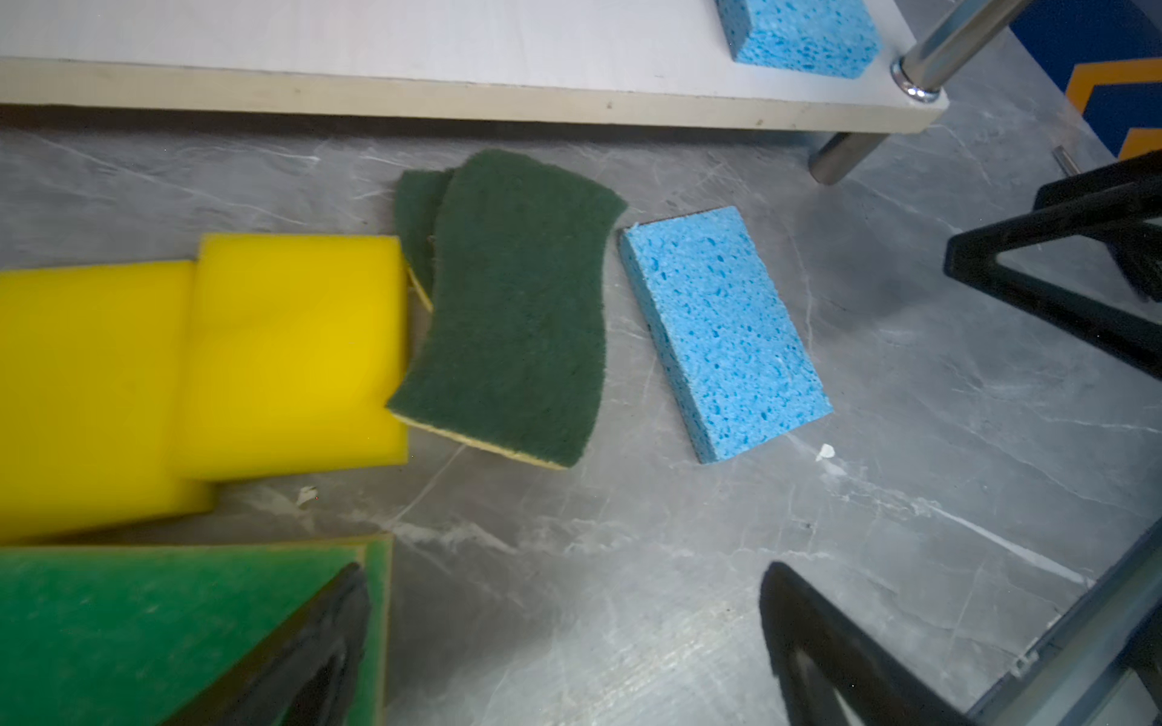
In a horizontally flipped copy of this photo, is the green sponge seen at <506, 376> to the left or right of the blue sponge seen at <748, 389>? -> Right.
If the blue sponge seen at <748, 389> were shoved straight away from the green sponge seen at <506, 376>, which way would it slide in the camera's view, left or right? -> Right.
